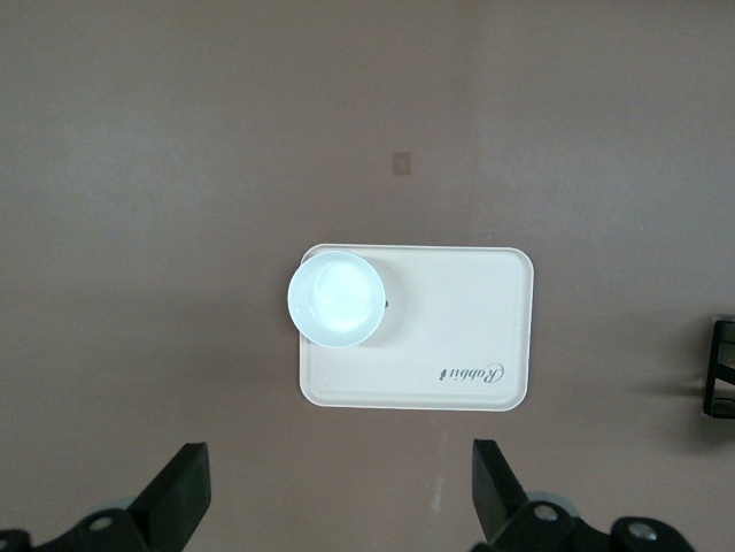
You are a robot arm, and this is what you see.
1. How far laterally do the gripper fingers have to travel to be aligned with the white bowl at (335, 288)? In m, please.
Left by 0.036 meters
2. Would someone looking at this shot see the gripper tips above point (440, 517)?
Yes
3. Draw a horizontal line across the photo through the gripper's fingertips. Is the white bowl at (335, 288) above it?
Yes
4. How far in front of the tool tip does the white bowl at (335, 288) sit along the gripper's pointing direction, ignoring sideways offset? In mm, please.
Approximately 419 millimeters
